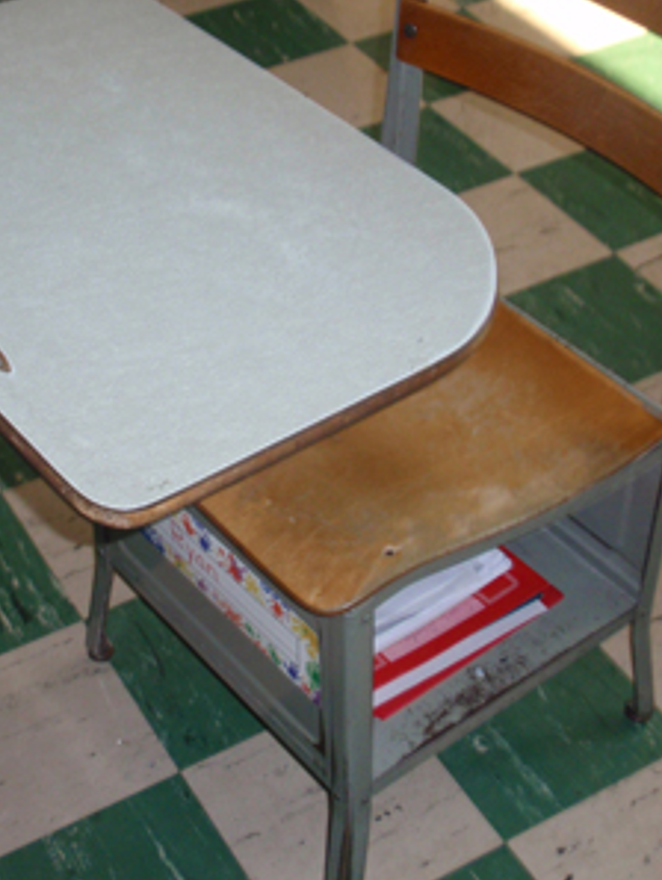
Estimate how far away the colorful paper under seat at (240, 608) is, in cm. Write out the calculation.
Endpoints: (153, 525), (319, 685)
Physical span ≈ 25.0 cm
Span in pixels = √((319 − 153)² + (685 − 525)²) = 231 px
Focal length ≈ 1450 px
Distance from the camera = focal length × physical span ÷ span in pixels = 1450 × 25.0 ÷ 231 = 156.9 cm
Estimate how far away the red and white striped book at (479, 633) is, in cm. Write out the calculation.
Endpoints: (374, 716), (560, 590)
Physical span ≈ 25.2 cm
Span in pixels = √((560 − 374)² + (716 − 590)²) = 225 px
Distance from the camera = focal length × physical span ÷ span in pixels = 1450 × 25.2 ÷ 225 = 162.4 cm
